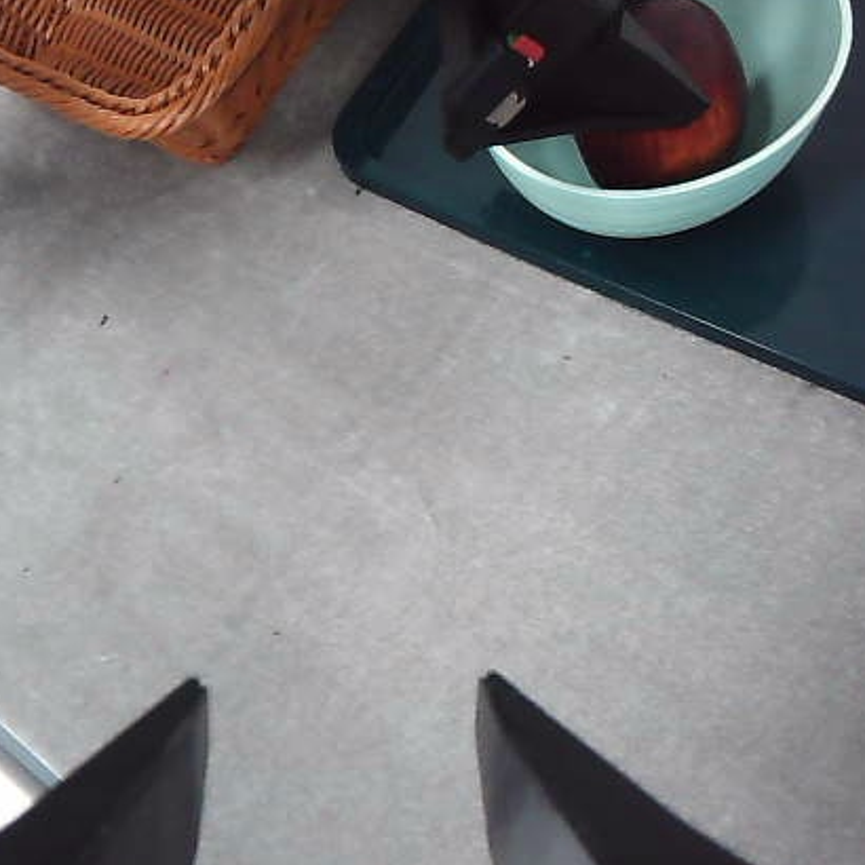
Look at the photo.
Operator: How far away from the fingertips is the plum located at x=718, y=129? A rough figure will do.
Robot: 262 mm.
